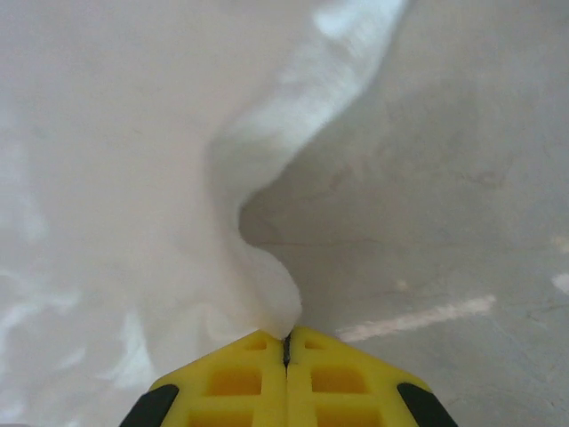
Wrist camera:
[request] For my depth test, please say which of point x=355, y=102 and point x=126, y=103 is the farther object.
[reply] point x=126, y=103
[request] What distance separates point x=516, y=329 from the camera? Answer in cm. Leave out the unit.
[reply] 12.4
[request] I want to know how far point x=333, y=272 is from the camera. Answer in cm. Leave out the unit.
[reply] 14.5
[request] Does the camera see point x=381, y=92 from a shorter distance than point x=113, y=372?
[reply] Yep.
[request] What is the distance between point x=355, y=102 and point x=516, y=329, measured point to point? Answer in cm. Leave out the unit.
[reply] 10.0
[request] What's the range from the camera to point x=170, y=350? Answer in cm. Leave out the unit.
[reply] 19.1
